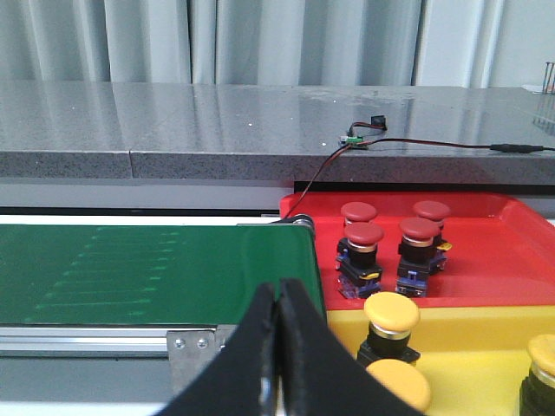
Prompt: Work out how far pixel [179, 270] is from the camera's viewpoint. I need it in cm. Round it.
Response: 36cm

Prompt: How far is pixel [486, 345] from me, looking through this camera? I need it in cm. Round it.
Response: 36cm

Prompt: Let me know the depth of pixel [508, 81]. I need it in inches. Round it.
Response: 46in

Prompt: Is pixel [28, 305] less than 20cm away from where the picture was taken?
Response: nope

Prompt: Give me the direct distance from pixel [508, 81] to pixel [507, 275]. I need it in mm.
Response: 882mm

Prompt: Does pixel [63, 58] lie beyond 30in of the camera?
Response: yep

